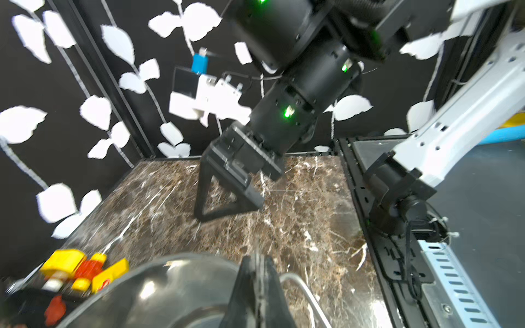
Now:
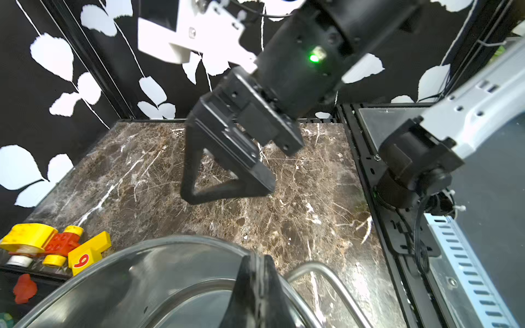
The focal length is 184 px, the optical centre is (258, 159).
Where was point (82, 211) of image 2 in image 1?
[106, 241]
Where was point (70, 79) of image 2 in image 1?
[106, 128]
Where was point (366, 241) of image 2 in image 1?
[361, 267]
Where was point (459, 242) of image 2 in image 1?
[454, 269]
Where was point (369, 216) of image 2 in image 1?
[364, 244]
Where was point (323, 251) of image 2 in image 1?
[320, 277]
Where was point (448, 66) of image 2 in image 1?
[431, 101]
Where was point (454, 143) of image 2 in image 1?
[421, 173]
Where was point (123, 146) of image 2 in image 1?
[144, 182]
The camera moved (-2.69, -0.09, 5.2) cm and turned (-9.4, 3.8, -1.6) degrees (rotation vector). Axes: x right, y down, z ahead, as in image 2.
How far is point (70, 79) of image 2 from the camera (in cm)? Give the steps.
Same point in image 1: (106, 128)
Lens distortion: small
With the camera's turn undone = (106, 128) rotated by (9.4, -3.8, 1.6) degrees = (78, 88)
Parallax in y = 88 − 79 = 9 px, too small to triangulate
Depth ≈ 49.9 cm
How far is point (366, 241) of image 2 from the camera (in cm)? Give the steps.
Same point in image 1: (361, 267)
Lens distortion: small, but non-square pixels can throw off triangulation
Depth ≈ 30.9 cm
